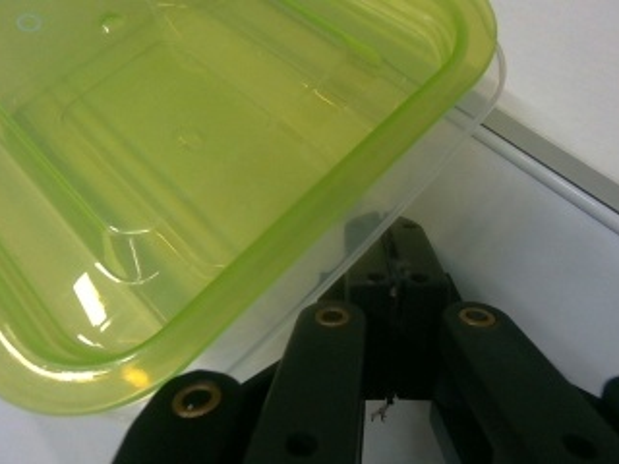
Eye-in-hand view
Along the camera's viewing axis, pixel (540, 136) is 10.9 cm out.
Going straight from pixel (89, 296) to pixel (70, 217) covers 2.9 cm.
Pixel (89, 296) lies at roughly 10.6 cm from the camera.
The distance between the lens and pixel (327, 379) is 5.9 cm.
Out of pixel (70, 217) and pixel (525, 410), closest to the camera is pixel (525, 410).
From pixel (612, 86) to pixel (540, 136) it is 2.5 cm.
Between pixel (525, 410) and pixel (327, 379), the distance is 2.6 cm.
